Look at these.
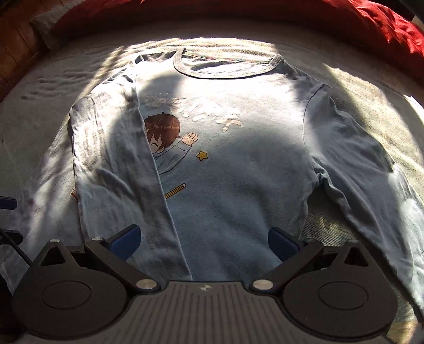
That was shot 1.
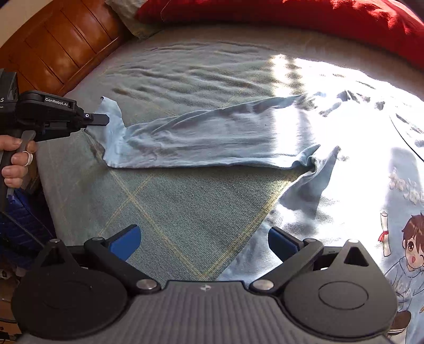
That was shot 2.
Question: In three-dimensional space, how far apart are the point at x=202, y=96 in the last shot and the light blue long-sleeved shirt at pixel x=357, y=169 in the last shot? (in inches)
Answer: ~11.3 inches.

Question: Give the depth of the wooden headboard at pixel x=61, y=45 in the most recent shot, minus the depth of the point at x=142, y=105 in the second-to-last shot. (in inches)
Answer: 15.3 inches.

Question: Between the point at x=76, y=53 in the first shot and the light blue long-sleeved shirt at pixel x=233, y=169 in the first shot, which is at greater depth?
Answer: The point at x=76, y=53 in the first shot.

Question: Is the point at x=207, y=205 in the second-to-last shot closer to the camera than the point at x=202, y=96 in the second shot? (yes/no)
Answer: Yes.

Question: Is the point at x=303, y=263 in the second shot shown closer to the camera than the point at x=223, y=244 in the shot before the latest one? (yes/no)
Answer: Yes.

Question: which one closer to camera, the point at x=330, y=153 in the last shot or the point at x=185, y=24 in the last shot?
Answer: The point at x=330, y=153 in the last shot.

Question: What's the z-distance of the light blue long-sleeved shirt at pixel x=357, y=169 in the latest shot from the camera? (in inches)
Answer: ~7.2 inches.

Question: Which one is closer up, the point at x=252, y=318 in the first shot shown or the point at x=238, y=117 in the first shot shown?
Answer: The point at x=252, y=318 in the first shot shown.

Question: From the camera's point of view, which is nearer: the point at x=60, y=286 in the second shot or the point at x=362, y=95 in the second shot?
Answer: The point at x=60, y=286 in the second shot.

